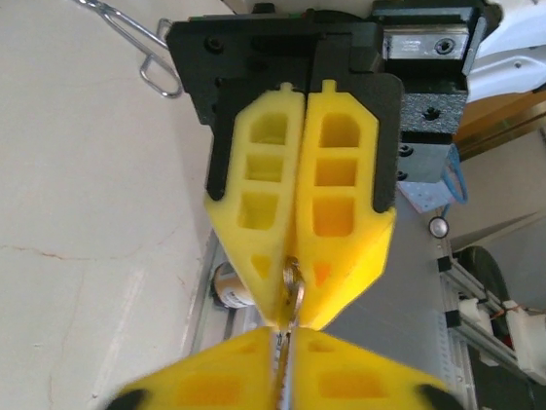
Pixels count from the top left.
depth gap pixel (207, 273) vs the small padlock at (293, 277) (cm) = 26.1
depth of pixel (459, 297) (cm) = 80.1
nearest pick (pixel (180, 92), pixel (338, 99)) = pixel (338, 99)
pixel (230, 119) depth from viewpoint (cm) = 11.2
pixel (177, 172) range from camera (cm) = 37.5
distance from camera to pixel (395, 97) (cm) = 10.5
